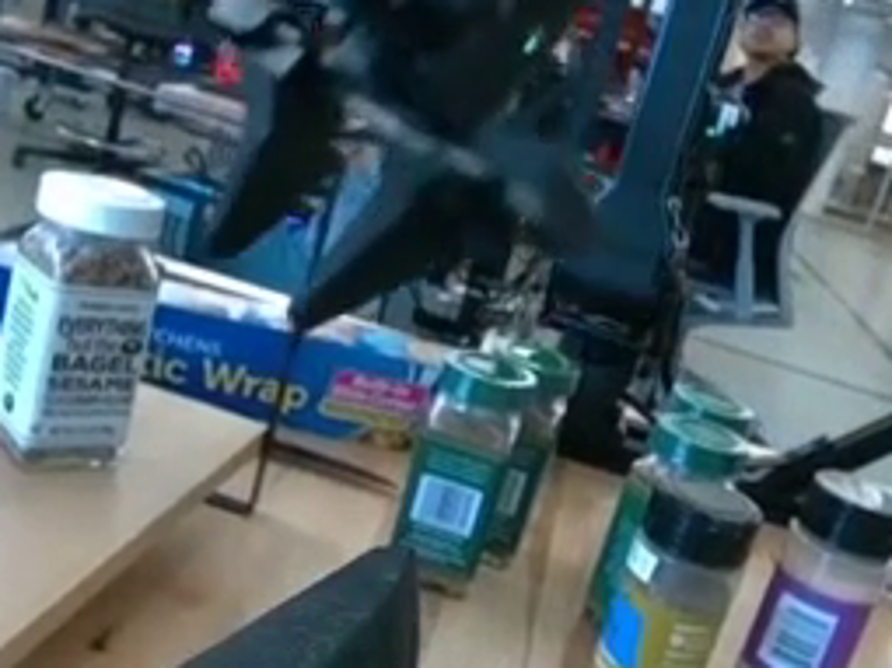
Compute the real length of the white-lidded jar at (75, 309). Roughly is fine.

11 cm

